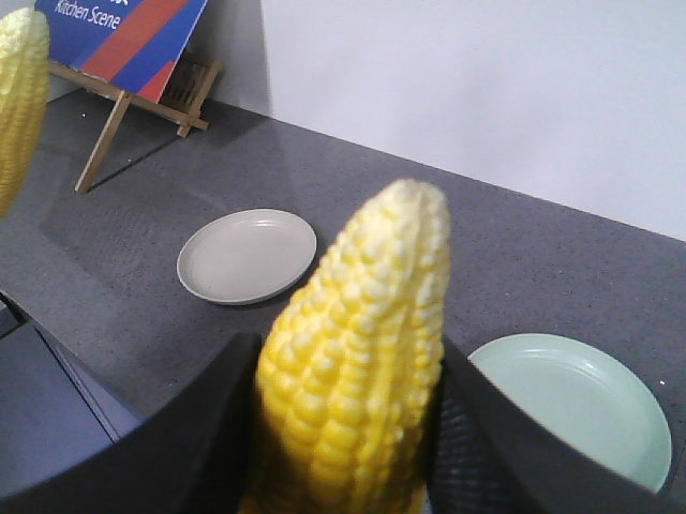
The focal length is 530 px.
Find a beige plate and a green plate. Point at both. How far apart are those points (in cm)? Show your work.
Beige plate: pixel (247, 255), depth ≈ 80.8 cm
Green plate: pixel (579, 407), depth ≈ 55.2 cm
Gap in the image plane ≈ 41.8 cm
Depth gap = 80.8 − 55.2 = 25.6 cm
Straight-line distance = √(gap in the image plane² + depth gap²) = √(41.8² + 25.6²) = 49.0 cm
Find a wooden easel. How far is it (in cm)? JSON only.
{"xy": [105, 141], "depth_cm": 99.1}
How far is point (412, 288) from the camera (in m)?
0.096
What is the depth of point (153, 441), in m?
0.073
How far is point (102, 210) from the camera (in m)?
0.943
